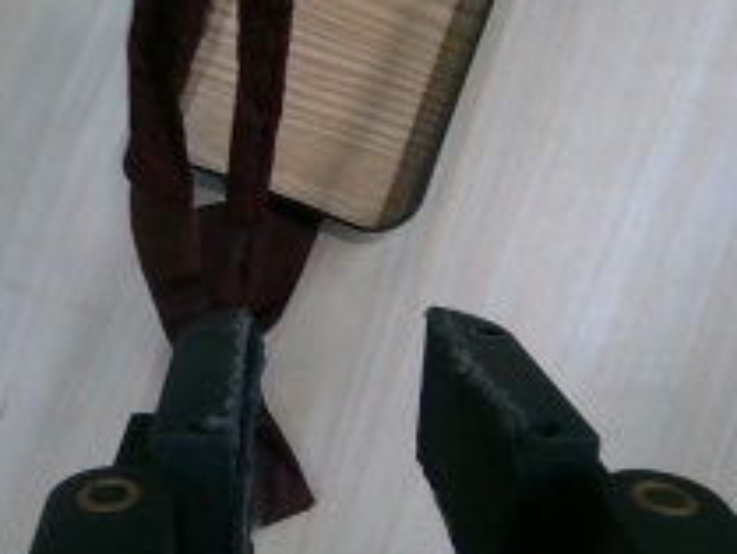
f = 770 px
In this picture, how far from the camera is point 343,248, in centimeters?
From the viewpoint of this photo, point 343,248 is 29.6 centimeters away.

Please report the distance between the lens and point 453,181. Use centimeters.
Point 453,181 is at a depth of 30.5 centimeters.

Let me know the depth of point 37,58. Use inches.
Seen from the camera, point 37,58 lies at a depth of 11.3 inches.

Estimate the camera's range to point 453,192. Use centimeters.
The depth of point 453,192 is 30.5 centimeters.

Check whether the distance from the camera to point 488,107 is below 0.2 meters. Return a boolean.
False

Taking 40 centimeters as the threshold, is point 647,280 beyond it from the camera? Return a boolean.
False

